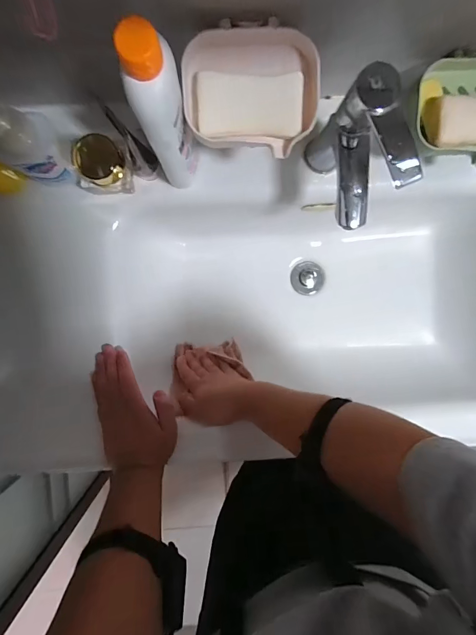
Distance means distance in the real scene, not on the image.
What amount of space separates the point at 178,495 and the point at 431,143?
1.236 meters

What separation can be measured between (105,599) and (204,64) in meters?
0.487

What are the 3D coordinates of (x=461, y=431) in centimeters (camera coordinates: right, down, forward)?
(38.9, 19.9, 60.8)

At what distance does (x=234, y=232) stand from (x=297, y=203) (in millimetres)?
149

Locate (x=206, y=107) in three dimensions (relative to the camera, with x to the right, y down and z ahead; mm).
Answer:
(-31, -206, 342)

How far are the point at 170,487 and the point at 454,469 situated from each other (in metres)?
1.133

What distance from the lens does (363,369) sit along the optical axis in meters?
0.708

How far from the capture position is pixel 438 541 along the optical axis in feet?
0.809

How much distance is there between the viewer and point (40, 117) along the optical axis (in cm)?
38.4

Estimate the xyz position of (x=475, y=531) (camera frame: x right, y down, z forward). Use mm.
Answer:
(151, 136, 223)

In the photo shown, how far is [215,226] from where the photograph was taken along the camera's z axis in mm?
626

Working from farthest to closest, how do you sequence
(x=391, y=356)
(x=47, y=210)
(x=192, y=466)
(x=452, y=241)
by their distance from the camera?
1. (x=192, y=466)
2. (x=391, y=356)
3. (x=452, y=241)
4. (x=47, y=210)

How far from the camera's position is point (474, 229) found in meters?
0.574

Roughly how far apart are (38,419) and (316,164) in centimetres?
62.0

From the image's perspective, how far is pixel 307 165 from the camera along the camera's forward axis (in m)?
0.498

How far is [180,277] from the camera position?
62.3 cm

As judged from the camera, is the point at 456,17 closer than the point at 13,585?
Yes

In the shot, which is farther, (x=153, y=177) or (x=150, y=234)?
(x=150, y=234)

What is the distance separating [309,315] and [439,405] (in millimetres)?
288

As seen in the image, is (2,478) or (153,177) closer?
(153,177)

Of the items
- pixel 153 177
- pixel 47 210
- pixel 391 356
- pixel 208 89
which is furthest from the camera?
pixel 391 356

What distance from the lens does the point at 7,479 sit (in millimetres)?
563

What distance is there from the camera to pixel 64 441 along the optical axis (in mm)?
673
